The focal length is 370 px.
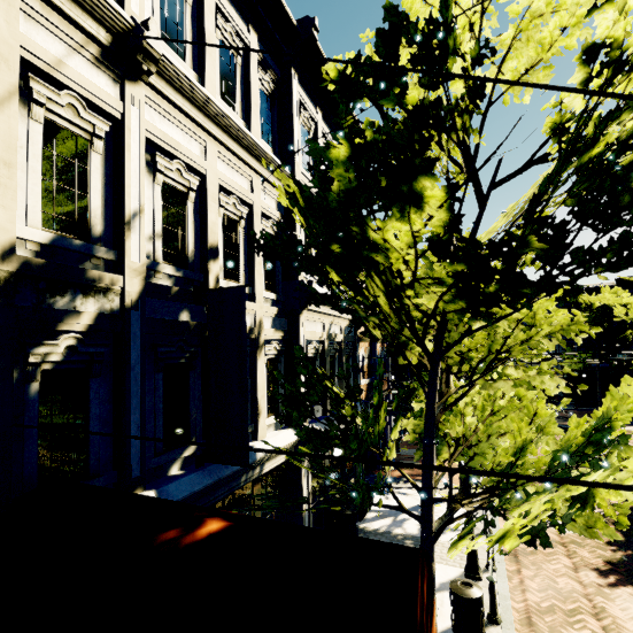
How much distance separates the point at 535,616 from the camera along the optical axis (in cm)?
788

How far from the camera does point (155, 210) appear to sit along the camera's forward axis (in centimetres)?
579

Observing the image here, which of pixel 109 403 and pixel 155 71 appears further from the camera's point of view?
pixel 155 71

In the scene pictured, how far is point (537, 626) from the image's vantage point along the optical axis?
759 cm

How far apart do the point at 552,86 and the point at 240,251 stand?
6355 millimetres

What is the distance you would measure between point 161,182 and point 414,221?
420 cm

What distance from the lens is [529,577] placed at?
9251 millimetres

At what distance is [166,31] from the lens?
638 centimetres

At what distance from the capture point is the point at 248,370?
7972 millimetres

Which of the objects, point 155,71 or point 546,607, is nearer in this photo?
point 155,71

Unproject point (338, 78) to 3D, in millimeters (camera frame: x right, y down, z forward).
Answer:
(299, -3492, 5601)

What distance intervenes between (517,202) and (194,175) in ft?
20.6

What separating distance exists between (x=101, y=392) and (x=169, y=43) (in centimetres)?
601

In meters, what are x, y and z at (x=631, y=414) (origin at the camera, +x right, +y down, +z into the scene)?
(3.41, 1.08, 4.16)

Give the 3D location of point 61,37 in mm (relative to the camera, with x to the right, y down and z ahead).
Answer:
(-3109, -3377, 4441)

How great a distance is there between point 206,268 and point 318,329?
4776 mm

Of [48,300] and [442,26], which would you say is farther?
[442,26]

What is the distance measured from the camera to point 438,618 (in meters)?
7.58

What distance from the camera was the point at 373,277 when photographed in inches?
206

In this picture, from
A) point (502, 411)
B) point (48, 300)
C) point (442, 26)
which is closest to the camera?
point (48, 300)

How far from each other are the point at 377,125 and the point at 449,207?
3.94 m

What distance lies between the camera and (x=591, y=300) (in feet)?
107

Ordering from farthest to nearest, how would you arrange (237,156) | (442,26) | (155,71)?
1. (237,156)
2. (155,71)
3. (442,26)
